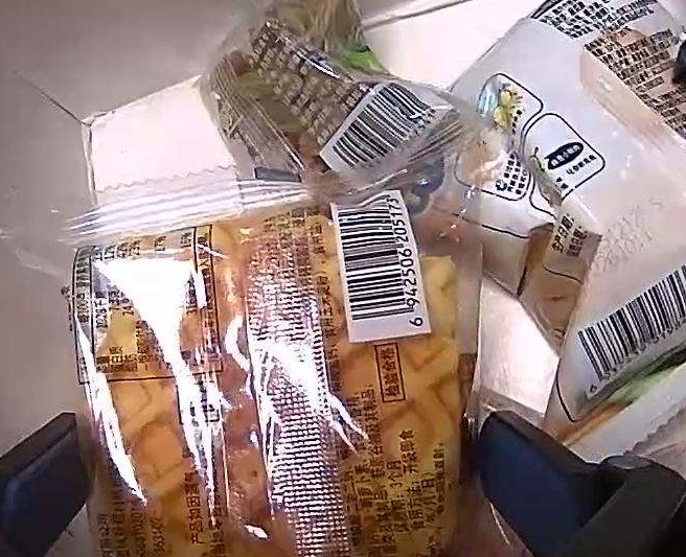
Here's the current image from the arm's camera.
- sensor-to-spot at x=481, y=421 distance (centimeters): 14.6
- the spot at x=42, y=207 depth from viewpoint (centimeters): 19.5
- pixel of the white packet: x=629, y=213
